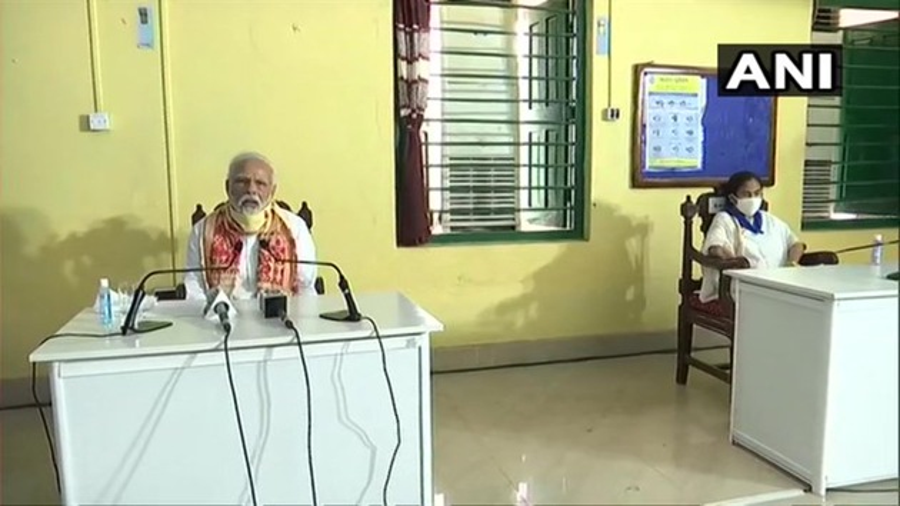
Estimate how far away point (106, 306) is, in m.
1.965
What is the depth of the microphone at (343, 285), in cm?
201.0
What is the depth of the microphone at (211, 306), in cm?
189.8
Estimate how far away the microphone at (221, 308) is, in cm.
199.8
